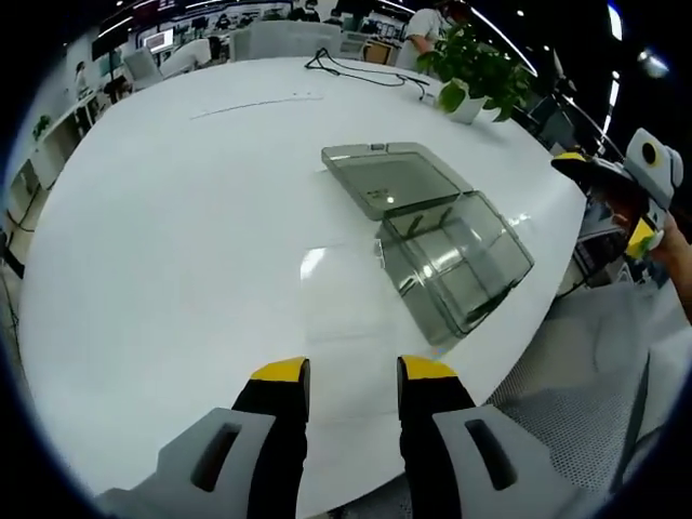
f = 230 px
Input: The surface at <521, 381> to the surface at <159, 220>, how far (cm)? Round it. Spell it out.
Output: forty-four centimetres
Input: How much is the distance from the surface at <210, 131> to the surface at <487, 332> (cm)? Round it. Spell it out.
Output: forty-seven centimetres
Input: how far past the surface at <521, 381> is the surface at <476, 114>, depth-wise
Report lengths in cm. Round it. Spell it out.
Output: thirty-five centimetres
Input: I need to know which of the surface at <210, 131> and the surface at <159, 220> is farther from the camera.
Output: the surface at <210, 131>
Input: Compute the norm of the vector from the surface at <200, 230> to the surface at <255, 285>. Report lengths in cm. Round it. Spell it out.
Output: nine centimetres
